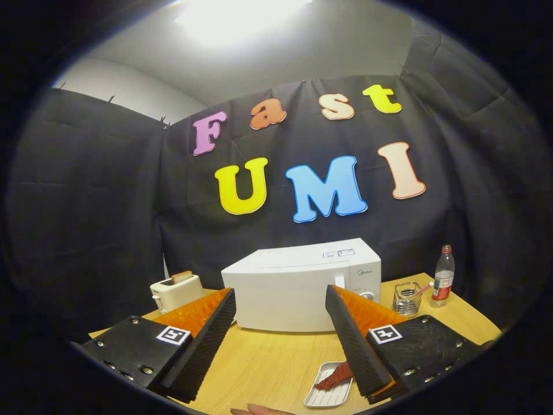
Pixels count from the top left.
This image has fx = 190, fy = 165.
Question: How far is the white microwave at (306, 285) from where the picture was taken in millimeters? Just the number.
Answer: 383

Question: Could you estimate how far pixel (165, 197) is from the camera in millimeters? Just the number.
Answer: 1045

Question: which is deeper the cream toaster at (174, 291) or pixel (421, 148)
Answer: pixel (421, 148)

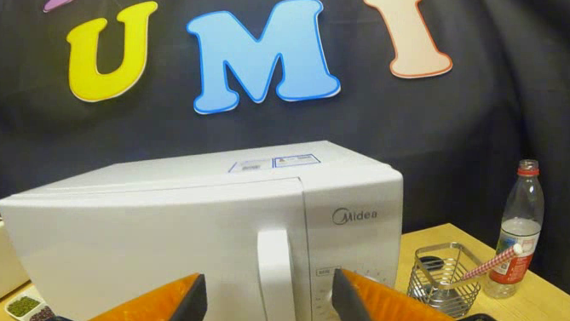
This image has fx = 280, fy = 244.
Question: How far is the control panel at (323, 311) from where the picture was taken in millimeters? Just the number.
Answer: 193

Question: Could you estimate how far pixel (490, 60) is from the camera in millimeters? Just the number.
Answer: 526

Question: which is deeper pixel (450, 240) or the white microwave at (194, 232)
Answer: pixel (450, 240)

